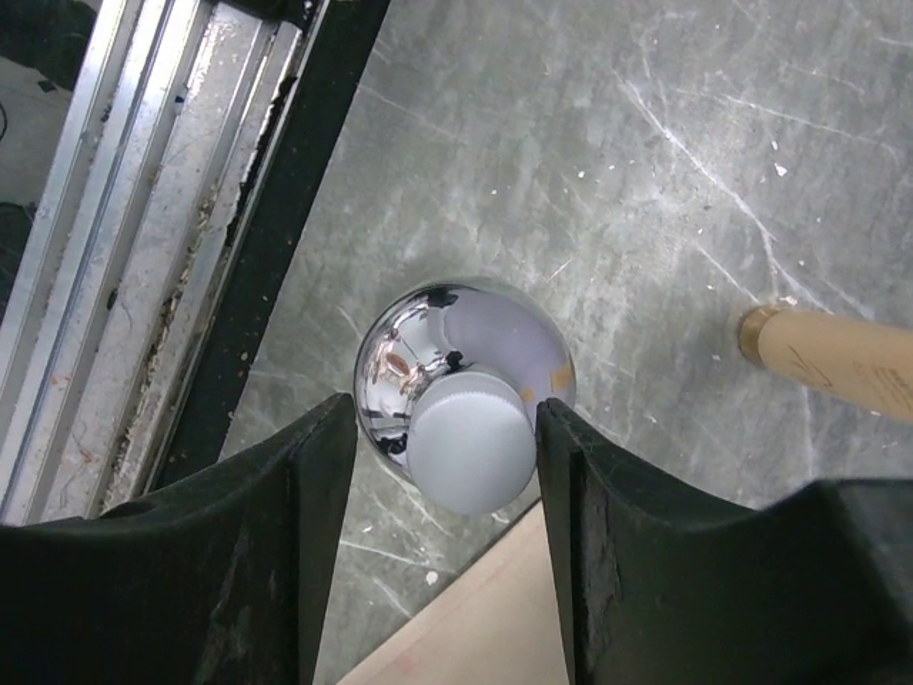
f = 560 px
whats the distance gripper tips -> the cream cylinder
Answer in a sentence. I estimate 16.3 centimeters.
